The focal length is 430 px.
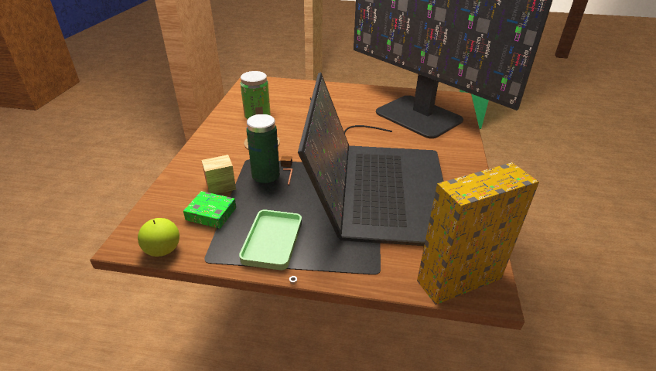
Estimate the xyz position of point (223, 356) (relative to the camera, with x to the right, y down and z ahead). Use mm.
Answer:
(-337, 555, 1378)

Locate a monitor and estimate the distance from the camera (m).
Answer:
(452, 52), 1.096 m

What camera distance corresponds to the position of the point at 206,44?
2019mm

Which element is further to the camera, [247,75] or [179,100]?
[179,100]

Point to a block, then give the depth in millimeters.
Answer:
[219,175], 937 millimeters

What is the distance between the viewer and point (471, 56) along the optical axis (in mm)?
1061

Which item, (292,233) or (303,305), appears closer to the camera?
(292,233)

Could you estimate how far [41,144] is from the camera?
2386 millimetres

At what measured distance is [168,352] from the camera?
54.59 inches

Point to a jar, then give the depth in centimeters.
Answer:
[263, 148], 93.1 centimeters

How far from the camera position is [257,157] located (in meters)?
0.946

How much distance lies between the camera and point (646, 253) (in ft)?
5.803

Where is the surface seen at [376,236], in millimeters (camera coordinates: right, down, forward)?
(96, 100, 843)

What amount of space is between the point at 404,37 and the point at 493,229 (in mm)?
708

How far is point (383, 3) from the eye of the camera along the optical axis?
119.1cm

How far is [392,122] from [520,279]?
2.890 feet

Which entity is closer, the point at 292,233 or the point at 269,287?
the point at 269,287

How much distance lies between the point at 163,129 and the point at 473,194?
228.0cm

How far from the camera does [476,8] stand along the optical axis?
1002 millimetres

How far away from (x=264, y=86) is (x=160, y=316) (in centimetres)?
89.9
